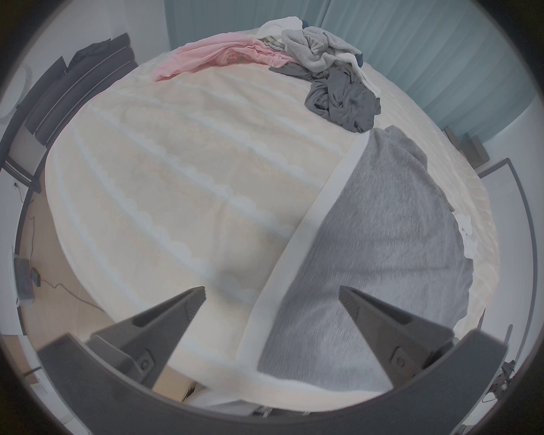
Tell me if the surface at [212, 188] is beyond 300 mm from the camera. nope
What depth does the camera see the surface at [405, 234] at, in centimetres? I'd say 17.2 cm.
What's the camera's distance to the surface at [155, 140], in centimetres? About 16.0 cm.
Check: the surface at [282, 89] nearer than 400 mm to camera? yep
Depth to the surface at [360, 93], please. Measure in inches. That's 7.5 in.
